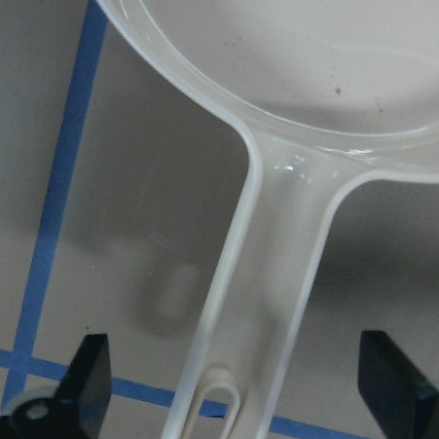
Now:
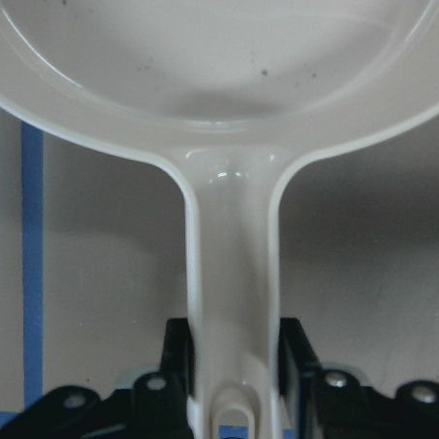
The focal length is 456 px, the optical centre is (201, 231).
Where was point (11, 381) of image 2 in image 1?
[6, 313]
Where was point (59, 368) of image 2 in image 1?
[60, 309]
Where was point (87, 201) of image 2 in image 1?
[128, 135]
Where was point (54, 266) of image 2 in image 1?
[80, 198]
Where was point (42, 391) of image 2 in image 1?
[35, 333]
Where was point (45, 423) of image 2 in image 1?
on the gripper
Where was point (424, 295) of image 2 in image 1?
out of view
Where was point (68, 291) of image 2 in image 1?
[88, 228]
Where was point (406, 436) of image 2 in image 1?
on the gripper
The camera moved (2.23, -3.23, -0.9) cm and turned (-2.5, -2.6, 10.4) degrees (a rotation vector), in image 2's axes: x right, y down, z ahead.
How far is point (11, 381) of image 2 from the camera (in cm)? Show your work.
In image 1: (6, 313)
Lens distortion: small
With the camera's turn undone = (6, 313) rotated by (2.5, 2.6, -10.4) degrees = (47, 323)
Parallax in y = 323 - 381 = -58 px
Pixels from centre = 323 - 231 = 92 px
Depth = (focal length * move down - pixels from centre * move ahead) / parallax = (456 * (-3.23) - 92 * (-0.9)) / (-58) = (-1472.88 - (-82.8)) / (-58) = -1390.08 / (-58) = 24.0 cm
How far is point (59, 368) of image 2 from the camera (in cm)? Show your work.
In image 1: (60, 309)
Lens distortion: small
With the camera's turn undone = (60, 309) rotated by (2.5, 2.6, -10.4) degrees = (97, 310)
Parallax in y = 310 - 368 = -58 px
Pixels from centre = 310 - 231 = 79 px
Depth = (focal length * move down - pixels from centre * move ahead) / parallax = (456 * (-3.23) - 79 * (-0.9)) / (-58) = (-1472.88 - (-71.1)) / (-58) = -1401.78 / (-58) = 24.2 cm
